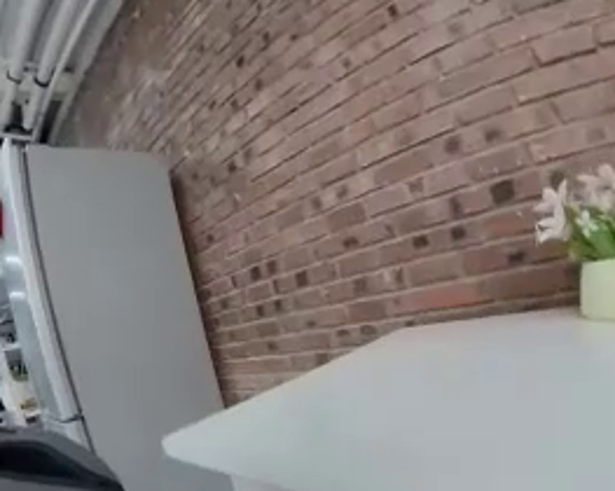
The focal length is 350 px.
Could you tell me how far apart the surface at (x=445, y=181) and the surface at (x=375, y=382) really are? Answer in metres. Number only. 0.528
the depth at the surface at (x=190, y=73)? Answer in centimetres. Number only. 132.7
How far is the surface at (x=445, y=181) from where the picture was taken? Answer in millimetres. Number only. 773
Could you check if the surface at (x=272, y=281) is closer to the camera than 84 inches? yes
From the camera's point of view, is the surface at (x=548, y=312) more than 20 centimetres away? yes
